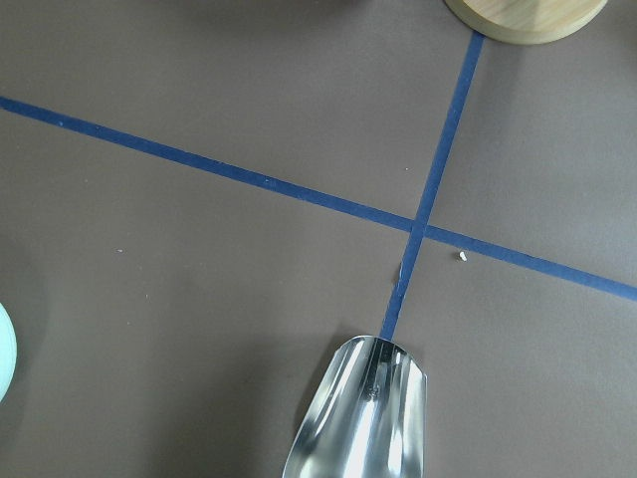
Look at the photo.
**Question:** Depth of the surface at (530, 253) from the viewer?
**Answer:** 0.355 metres.

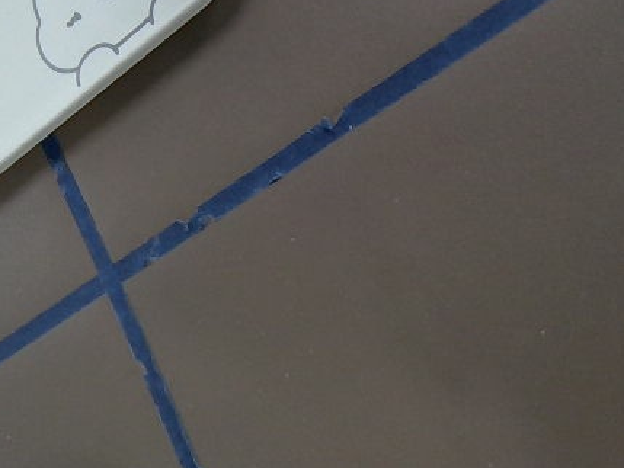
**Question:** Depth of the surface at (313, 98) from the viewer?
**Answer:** 0.272 metres.

